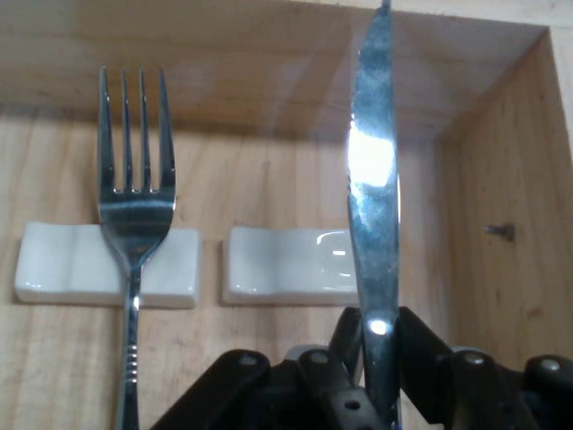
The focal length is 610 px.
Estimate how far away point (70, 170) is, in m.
0.288
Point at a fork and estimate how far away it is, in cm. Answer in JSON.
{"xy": [135, 216], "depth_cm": 25.7}
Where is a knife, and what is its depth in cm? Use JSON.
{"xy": [373, 210], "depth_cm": 18.1}
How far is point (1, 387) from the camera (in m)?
0.249
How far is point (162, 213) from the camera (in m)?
0.259
